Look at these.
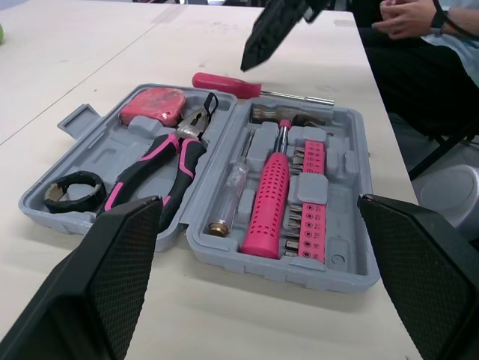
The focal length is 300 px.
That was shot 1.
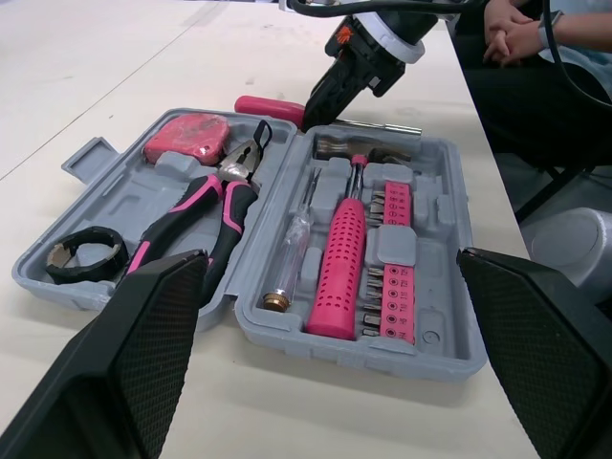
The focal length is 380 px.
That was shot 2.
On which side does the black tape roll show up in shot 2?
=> left
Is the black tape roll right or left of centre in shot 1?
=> left
